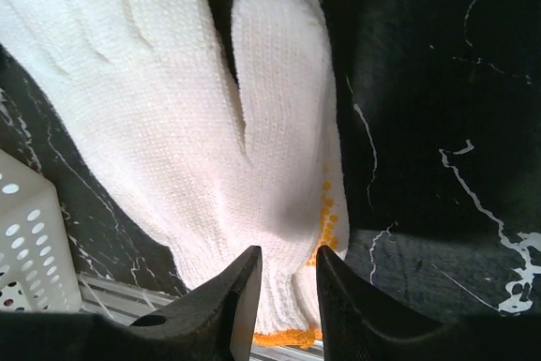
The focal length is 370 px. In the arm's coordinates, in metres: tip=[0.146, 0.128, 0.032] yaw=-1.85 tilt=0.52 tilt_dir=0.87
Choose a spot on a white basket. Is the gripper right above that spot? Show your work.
White basket: pixel (35, 275)
Spot straight below the gripper: (294, 245)
Error right in the image: about -0.214 m
Error up in the image: about -0.109 m
Image right, in the arm's axes = (cos(yaw), sin(yaw)) = (cos(-1.85), sin(-1.85)) = (-0.276, -0.961)
Image up, in the arm's axes = (-sin(yaw), cos(yaw)) = (0.961, -0.276)
Move = error right * image right + error up * image up = -0.214 * (-0.276, -0.961) + (-0.109) * (0.961, -0.276) = (-0.046, 0.236) m
Goal = tip + move = (0.146, 0.128) + (-0.046, 0.236) = (0.100, 0.364) m
Distance to move = sqrt((-0.046)^2 + 0.236^2) = 0.240 m
Lined up (within 0.02 m)? 0.240 >= 0.02, so no
